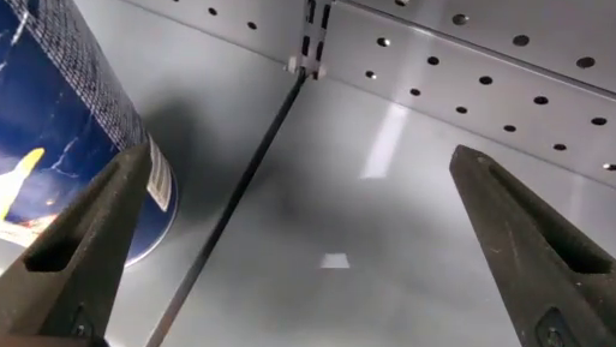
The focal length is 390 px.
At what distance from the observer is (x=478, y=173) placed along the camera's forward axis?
0.356 ft

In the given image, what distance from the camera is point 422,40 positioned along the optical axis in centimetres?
17.5

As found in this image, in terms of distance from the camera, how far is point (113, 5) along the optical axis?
24.1 cm

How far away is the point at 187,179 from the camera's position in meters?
0.204

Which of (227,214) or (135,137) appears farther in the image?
(227,214)

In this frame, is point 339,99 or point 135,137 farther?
point 339,99

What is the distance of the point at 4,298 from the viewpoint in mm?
65

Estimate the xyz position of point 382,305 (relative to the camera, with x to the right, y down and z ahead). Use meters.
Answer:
(0.034, 0.061, 0.186)

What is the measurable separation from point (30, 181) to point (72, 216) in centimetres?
2.6

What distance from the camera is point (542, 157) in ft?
0.681

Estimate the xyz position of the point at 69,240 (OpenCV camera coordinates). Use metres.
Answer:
(-0.051, 0.014, 0.080)

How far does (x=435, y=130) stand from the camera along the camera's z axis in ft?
0.705

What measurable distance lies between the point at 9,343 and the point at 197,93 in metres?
0.182

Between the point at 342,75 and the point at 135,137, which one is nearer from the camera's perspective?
the point at 135,137

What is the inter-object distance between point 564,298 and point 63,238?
0.333 feet

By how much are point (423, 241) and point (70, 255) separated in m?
0.160

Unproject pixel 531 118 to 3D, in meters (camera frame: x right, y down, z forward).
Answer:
(0.102, -0.026, 0.188)

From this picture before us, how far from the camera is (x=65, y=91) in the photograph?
93mm

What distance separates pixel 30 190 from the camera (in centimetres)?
9.8

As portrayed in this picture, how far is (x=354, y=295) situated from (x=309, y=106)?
10.2 centimetres

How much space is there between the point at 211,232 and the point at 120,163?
9.6 centimetres
